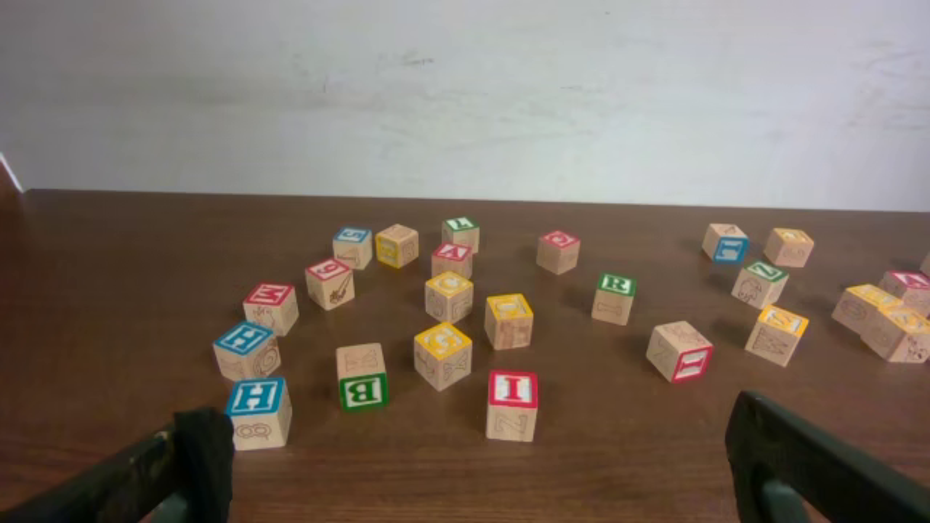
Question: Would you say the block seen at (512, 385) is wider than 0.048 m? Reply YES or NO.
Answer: NO

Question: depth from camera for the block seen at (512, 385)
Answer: 0.294 m

